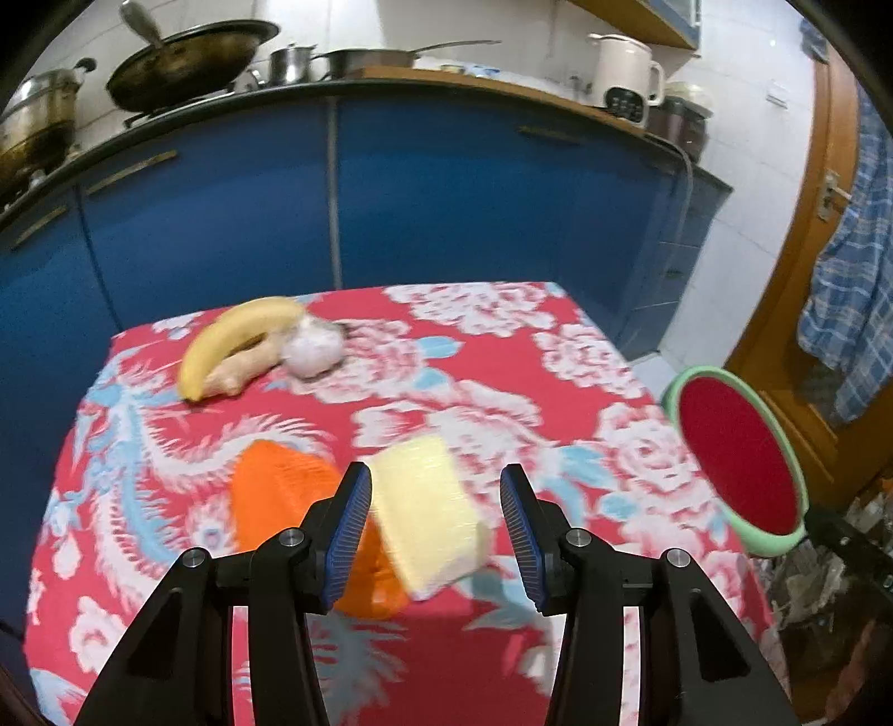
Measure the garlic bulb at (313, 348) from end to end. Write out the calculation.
Real size ≈ 5.1 cm
Opposite edges: (294, 375), (332, 323)
Apparent size = √((332 - 294)² + (375 - 323)²) = 64 px
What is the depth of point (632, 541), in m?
0.179
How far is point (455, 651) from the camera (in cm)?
13.3
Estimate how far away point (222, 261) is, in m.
0.401
